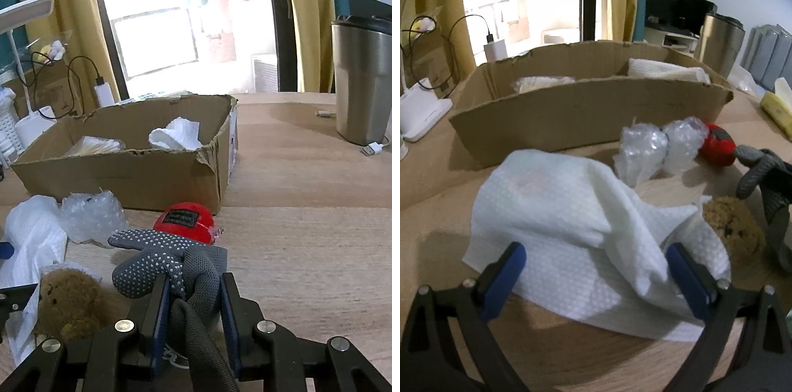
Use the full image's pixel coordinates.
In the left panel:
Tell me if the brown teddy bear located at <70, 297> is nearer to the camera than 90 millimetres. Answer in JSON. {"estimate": false}
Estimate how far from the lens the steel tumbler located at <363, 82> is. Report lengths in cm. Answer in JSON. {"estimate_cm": 21.4}
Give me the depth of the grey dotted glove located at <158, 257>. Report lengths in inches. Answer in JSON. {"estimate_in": 5.0}
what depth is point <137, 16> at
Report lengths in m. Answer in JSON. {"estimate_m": 1.800}
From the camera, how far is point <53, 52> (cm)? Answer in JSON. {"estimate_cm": 43.5}
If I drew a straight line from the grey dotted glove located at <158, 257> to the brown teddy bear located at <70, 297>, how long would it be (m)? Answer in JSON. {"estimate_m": 0.069}
